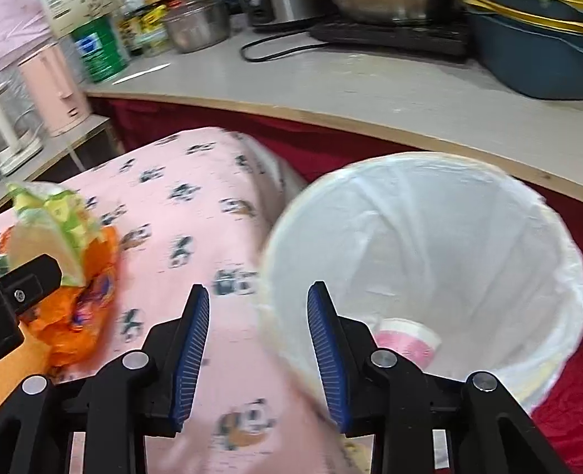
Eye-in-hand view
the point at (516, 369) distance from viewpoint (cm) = 15.6
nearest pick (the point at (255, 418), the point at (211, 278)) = point at (255, 418)
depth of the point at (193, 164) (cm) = 39.4
